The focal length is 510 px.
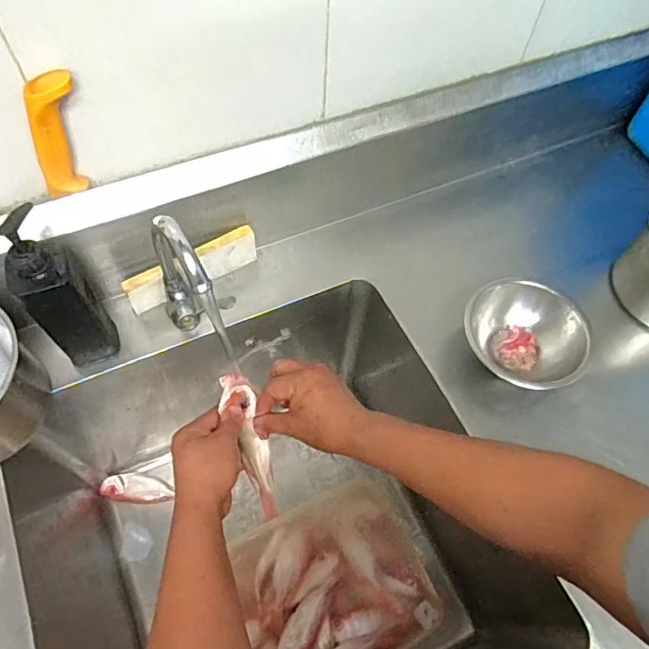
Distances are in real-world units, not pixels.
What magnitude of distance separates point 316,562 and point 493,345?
1.400 ft

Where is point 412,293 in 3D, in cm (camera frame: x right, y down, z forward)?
(13.5, -4.7, 79.1)

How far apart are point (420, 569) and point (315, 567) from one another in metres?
0.163

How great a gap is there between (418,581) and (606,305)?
1.641 ft

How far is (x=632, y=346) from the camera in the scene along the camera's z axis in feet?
2.364

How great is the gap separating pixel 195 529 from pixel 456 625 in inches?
22.31

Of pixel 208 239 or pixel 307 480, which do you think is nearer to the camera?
pixel 208 239

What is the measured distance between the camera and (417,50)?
65.3 cm

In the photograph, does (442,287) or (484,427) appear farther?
(442,287)

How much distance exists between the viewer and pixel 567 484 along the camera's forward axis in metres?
0.381

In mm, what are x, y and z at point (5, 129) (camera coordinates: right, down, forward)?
(-308, -187, 494)

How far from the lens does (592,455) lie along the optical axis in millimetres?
631

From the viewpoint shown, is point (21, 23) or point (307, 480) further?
point (307, 480)

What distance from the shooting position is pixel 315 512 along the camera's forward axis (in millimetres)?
818

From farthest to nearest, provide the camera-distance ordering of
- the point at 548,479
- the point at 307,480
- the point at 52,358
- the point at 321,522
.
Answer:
the point at 307,480 → the point at 321,522 → the point at 52,358 → the point at 548,479

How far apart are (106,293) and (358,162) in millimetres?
411

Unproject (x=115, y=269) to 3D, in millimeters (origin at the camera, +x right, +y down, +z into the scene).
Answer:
(-270, -70, 656)

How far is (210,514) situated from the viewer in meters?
0.451

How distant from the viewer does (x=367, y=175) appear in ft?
2.588

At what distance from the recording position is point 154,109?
550 millimetres

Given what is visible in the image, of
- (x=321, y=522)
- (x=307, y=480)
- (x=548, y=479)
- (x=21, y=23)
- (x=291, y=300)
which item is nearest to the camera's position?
(x=548, y=479)

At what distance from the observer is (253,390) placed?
1.839 ft

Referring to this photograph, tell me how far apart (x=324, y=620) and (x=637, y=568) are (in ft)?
1.786
